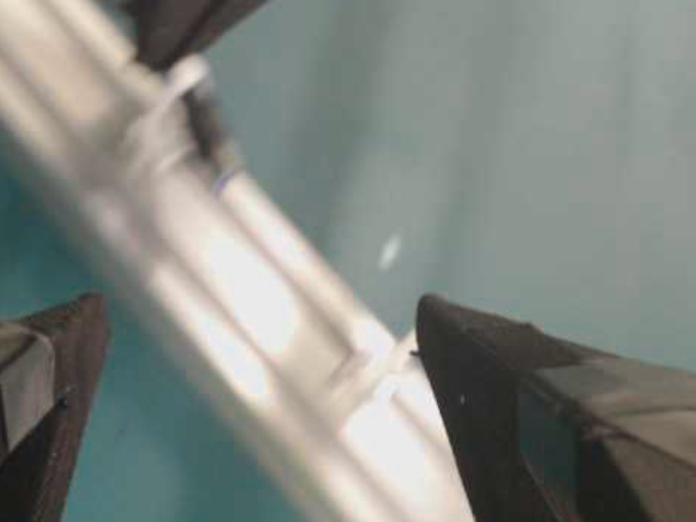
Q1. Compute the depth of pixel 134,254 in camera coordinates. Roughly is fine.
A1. 33 cm.

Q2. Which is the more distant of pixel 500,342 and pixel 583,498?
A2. Pixel 500,342.

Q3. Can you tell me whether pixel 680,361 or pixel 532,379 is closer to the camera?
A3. Pixel 532,379.

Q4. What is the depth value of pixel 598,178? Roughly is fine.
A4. 49 cm.

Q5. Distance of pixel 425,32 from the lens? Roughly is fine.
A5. 50 cm.

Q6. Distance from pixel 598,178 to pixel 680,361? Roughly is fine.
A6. 10 cm.

